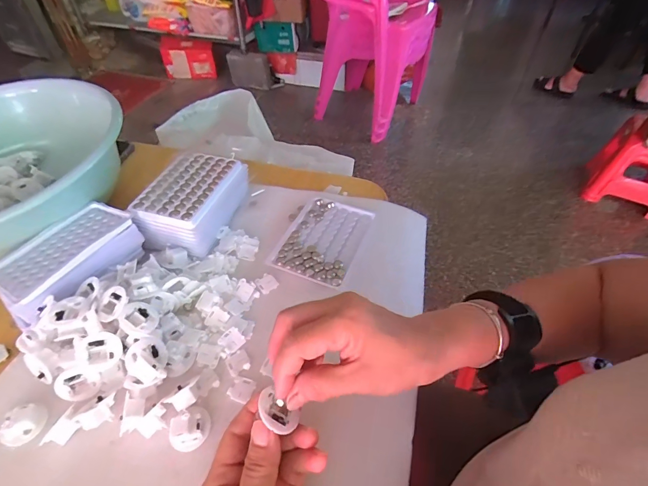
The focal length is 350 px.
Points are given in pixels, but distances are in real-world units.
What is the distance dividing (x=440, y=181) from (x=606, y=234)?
2.338 feet

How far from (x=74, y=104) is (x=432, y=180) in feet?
4.761

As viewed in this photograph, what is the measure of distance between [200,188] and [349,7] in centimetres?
167.2

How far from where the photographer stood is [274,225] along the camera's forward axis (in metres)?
0.449

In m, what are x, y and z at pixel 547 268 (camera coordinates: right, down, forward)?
(0.853, 0.096, 1.347)

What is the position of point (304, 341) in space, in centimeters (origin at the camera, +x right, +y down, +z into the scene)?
(-1.2, 6.3, 22.6)

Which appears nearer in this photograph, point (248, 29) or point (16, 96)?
point (16, 96)

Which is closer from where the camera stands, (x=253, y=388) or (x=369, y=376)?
(x=369, y=376)

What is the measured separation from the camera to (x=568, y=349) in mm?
323

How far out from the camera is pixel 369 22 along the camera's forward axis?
1.617 metres

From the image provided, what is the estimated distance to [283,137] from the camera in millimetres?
2065

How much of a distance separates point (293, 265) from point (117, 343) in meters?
0.183

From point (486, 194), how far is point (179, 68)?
223.3 cm

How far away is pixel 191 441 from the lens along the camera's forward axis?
0.282m

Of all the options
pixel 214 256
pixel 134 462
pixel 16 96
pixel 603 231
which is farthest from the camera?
pixel 603 231

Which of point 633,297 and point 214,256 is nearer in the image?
point 633,297

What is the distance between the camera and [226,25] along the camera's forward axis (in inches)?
90.15

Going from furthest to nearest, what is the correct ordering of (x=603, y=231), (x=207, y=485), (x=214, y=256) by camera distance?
1. (x=603, y=231)
2. (x=214, y=256)
3. (x=207, y=485)

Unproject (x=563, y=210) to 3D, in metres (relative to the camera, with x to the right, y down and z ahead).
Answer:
(1.063, -0.146, 1.572)

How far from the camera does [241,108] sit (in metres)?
0.839

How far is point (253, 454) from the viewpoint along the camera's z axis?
0.748ft

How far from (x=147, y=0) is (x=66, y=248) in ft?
8.608

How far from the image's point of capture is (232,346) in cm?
33.6
